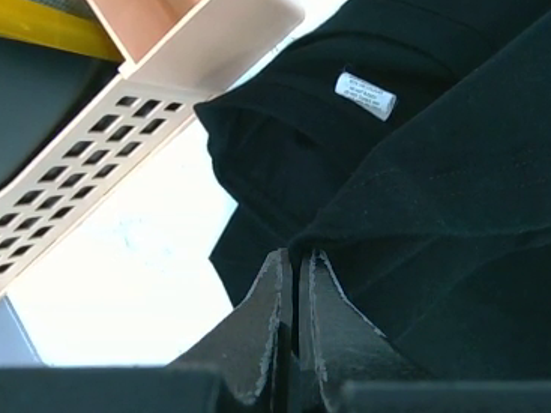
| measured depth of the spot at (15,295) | 41.5 cm |
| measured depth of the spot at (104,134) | 30.1 cm |
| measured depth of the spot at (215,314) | 35.7 cm |
